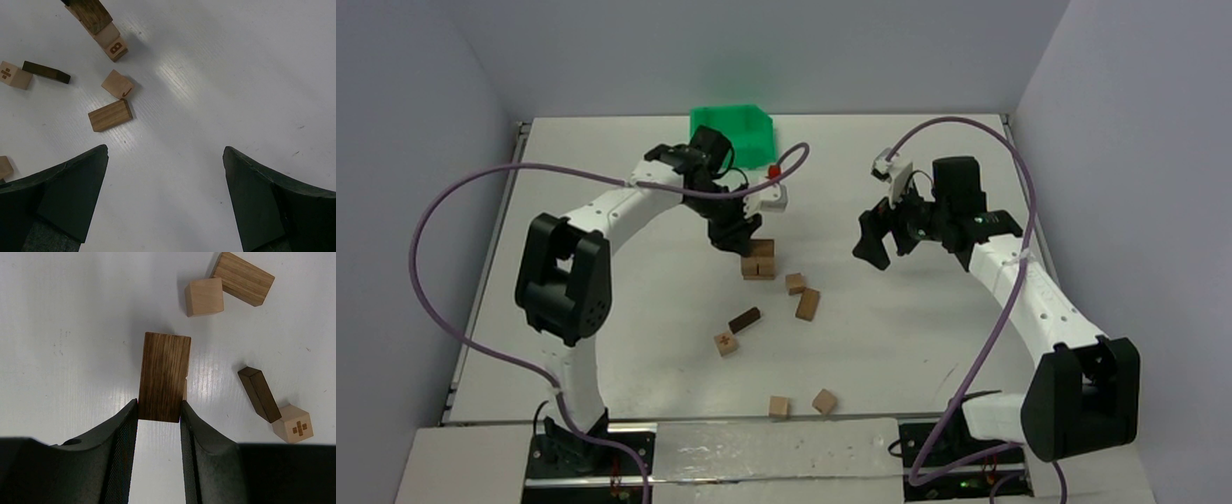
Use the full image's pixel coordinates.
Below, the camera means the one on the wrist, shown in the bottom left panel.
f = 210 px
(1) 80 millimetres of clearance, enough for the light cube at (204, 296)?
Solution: yes
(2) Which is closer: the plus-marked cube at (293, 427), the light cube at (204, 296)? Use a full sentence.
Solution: The nearer to the camera, of the plus-marked cube at (293, 427) and the light cube at (204, 296), is the light cube.
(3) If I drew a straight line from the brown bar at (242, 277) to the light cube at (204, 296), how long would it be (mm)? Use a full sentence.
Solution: The brown bar at (242, 277) and the light cube at (204, 296) are 49 millimetres apart.
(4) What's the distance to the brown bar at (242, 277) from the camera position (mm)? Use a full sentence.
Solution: The distance from the camera to the brown bar at (242, 277) comes out to 200 millimetres.
